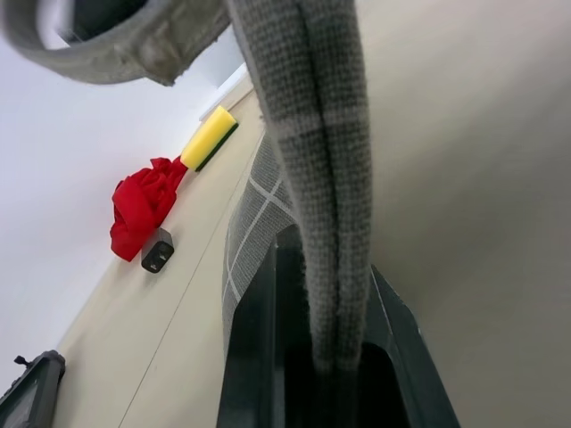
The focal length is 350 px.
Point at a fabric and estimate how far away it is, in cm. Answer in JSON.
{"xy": [144, 198], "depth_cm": 51.9}
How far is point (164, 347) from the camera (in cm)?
27.4
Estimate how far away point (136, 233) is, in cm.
50.4
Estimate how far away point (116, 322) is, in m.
0.442
